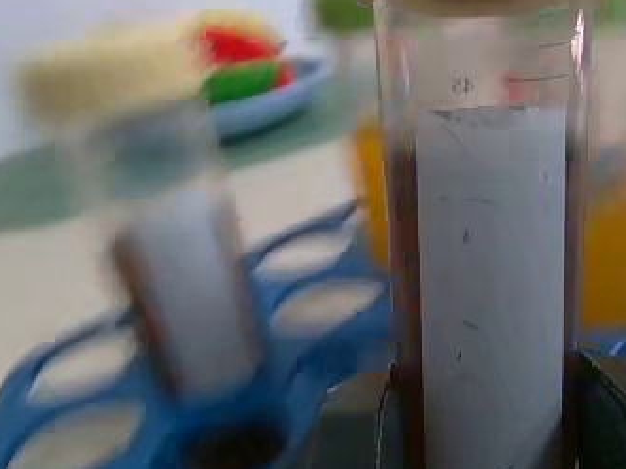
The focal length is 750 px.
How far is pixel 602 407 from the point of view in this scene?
3.07 inches

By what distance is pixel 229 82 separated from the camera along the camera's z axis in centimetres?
54.6

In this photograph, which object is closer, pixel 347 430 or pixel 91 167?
pixel 347 430

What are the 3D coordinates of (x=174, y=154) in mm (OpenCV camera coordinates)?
(-26, -15, 155)

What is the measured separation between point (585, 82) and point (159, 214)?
0.10 meters

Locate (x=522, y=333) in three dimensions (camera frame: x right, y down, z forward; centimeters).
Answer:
(2.4, 1.1, 8.1)

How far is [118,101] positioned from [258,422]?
0.232 ft

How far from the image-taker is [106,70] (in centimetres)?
14.8

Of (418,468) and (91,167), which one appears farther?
(91,167)

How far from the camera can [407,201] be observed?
86mm

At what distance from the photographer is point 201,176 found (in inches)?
6.24

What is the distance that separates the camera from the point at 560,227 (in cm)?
8.2

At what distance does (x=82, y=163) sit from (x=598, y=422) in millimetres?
118

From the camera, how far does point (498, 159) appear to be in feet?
0.26

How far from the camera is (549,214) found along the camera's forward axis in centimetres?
8.1

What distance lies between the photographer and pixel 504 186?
0.08m

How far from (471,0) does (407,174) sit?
0.02 metres

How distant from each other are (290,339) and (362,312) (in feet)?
0.07

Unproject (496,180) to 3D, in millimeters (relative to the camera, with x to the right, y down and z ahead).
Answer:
(20, -6, 80)
